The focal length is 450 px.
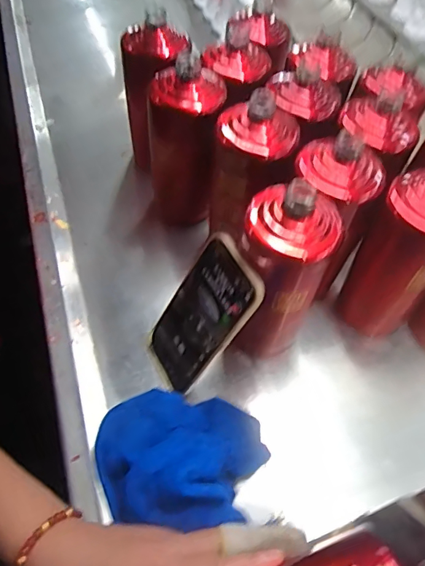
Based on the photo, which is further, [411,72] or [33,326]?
[33,326]

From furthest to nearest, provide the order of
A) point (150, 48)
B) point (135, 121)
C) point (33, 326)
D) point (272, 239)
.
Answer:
point (33, 326)
point (135, 121)
point (150, 48)
point (272, 239)

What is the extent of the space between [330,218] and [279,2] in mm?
795

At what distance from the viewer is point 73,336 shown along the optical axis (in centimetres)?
47.2

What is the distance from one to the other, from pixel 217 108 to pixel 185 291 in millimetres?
193

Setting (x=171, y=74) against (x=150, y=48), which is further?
(x=150, y=48)

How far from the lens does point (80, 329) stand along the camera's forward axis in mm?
478

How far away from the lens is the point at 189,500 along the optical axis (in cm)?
35.2

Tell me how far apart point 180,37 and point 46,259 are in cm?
30.4

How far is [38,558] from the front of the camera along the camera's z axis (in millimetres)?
290

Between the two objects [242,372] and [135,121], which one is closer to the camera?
[242,372]

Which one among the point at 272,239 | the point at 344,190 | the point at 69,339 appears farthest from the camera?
the point at 69,339

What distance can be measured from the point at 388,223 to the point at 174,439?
276 millimetres

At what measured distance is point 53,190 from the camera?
604 millimetres

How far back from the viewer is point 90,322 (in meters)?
0.486

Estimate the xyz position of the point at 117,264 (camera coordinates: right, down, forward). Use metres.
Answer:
(-0.116, -0.022, 0.546)

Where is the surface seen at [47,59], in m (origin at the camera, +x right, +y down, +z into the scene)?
(-0.499, -0.676, 1.353)

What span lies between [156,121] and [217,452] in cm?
34.2

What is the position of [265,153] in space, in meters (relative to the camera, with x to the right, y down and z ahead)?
(0.050, -0.122, 0.423)

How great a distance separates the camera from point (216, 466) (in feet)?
1.234

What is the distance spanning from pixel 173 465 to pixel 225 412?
7.5 cm

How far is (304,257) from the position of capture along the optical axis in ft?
1.149

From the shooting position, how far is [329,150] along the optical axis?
40.6 cm
